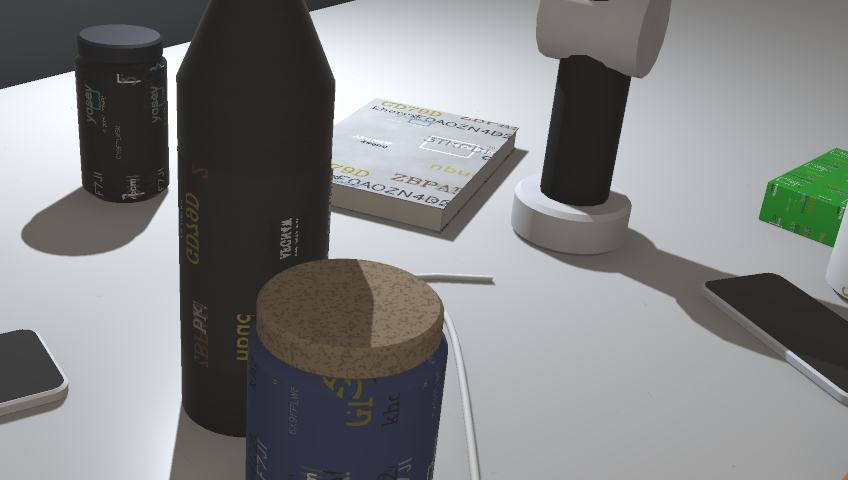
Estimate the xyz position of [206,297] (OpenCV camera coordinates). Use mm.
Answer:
(-108, 29, 494)

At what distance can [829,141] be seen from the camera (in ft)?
3.521

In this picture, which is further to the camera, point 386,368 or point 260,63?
point 260,63

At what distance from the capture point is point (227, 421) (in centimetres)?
52.2

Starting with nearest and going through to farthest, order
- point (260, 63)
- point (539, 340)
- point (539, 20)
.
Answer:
point (260, 63) → point (539, 340) → point (539, 20)

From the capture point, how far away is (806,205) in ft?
2.708

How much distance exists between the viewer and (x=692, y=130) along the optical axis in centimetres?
106.3

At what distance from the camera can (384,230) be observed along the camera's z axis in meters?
0.770

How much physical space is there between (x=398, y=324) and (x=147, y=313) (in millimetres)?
278

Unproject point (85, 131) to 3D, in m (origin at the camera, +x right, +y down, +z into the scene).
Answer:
(-0.255, -0.082, 0.747)

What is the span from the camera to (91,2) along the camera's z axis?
1.044 meters

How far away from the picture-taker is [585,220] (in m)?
0.744

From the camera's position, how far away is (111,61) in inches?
28.26

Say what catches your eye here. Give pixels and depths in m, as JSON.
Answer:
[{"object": "book", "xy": [414, 162], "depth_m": 0.846}]

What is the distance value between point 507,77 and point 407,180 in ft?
1.356

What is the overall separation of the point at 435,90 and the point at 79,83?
1.516 feet

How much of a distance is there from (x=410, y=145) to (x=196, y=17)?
44.1 centimetres

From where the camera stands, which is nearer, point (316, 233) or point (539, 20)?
point (316, 233)
